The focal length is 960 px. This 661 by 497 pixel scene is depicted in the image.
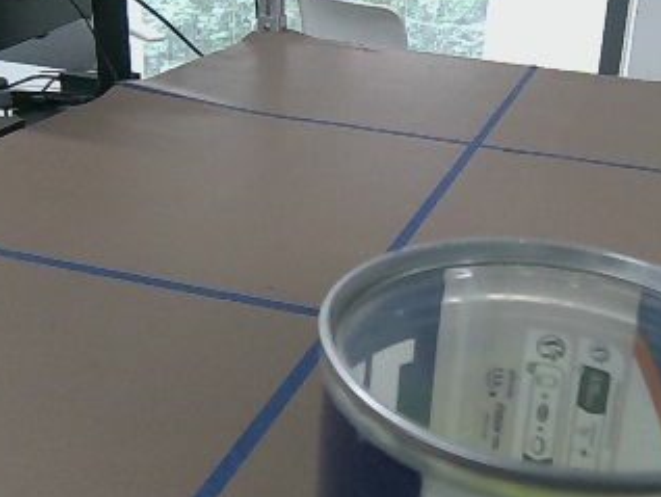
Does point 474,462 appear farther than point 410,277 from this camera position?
No

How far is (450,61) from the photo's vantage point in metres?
1.277

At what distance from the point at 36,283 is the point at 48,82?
2.746 feet

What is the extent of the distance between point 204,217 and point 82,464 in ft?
1.009

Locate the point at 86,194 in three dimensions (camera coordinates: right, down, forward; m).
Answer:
(-0.189, -0.043, 0.779)

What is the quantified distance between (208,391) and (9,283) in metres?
0.184

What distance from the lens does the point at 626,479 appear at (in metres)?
0.120

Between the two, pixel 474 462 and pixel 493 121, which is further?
pixel 493 121

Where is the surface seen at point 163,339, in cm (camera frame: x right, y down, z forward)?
(-9.6, 5.3, 57.6)

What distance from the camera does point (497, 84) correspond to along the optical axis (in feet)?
3.886

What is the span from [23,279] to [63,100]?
2.090 feet

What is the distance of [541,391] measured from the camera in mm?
176

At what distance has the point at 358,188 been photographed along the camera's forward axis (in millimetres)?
822

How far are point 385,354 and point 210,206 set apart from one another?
2.012 feet

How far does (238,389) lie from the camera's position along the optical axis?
20.83 inches

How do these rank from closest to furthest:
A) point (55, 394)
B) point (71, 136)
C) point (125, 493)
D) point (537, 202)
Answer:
point (125, 493) → point (55, 394) → point (537, 202) → point (71, 136)

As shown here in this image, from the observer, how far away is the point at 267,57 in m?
1.240

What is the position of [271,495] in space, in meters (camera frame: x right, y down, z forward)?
(-0.026, 0.112, 0.450)

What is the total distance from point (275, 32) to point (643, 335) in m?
1.261

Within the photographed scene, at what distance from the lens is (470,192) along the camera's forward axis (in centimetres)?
82.5

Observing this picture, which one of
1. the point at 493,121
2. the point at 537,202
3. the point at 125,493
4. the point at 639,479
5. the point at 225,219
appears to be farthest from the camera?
the point at 493,121

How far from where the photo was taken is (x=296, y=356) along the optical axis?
22.16 inches

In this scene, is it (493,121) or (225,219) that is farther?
(493,121)
